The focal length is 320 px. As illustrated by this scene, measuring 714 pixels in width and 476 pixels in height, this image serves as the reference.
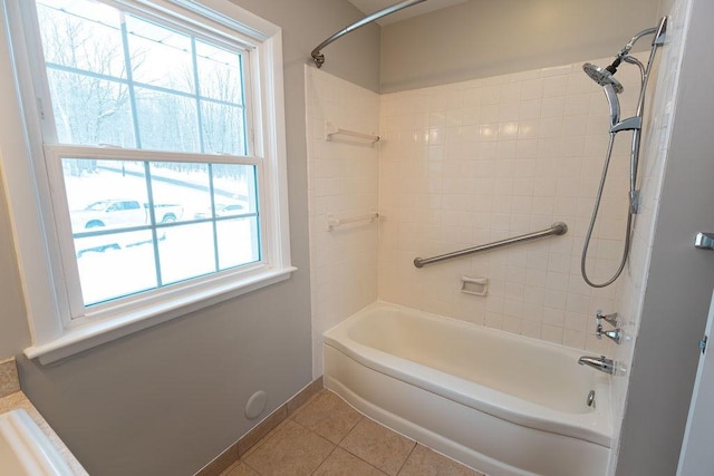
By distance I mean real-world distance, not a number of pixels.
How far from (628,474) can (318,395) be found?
155cm

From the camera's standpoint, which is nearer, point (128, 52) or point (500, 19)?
point (128, 52)

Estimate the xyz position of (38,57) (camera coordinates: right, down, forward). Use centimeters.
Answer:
(-95, -54, 96)

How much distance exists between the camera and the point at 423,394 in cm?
165

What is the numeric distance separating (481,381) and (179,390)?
178 centimetres

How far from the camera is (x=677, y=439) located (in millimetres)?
985

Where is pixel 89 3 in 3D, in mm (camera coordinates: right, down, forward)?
(-892, -782, 1068)

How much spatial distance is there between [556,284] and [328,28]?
2.02 meters

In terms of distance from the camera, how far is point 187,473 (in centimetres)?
141

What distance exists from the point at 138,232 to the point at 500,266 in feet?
6.52

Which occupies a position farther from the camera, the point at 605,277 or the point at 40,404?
the point at 605,277

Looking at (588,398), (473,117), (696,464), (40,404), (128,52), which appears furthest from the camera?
(473,117)

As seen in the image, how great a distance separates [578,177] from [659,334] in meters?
1.07

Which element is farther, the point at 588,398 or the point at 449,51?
the point at 449,51

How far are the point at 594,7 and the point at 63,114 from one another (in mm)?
2378

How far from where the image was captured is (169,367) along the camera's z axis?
129 cm

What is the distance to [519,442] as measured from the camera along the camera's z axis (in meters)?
1.42

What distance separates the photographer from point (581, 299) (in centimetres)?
186

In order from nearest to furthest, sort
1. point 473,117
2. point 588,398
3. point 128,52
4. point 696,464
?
point 696,464, point 128,52, point 588,398, point 473,117

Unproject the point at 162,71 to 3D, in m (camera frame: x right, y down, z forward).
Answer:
(-0.77, -0.66, 1.26)

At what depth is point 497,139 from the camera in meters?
1.98

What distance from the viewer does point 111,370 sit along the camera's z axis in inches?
44.5

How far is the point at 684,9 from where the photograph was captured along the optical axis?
0.89 meters
